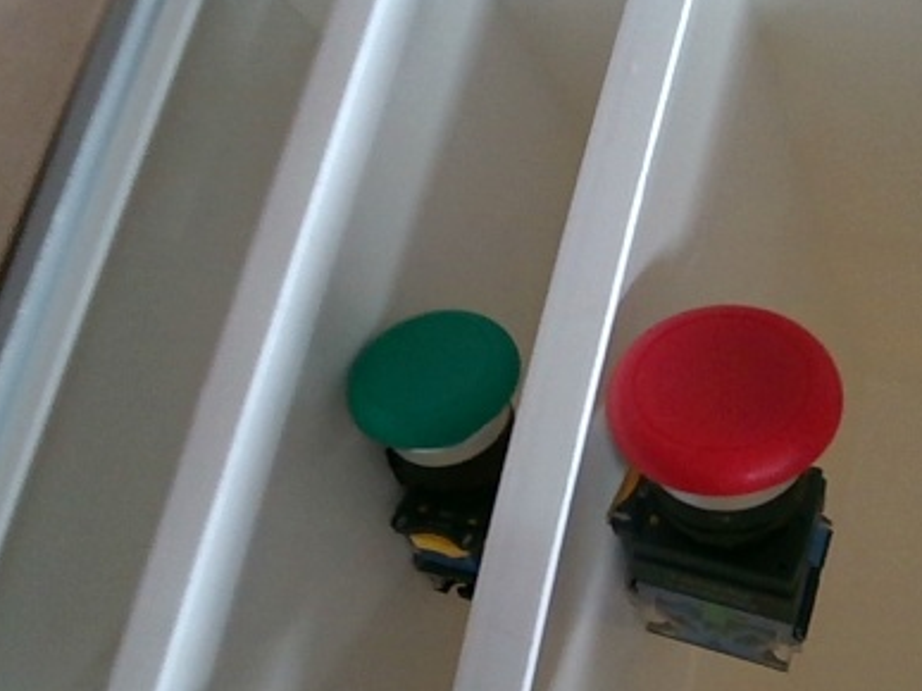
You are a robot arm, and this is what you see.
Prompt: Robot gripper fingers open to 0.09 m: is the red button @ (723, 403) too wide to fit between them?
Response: No

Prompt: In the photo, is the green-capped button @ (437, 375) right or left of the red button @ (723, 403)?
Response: Left

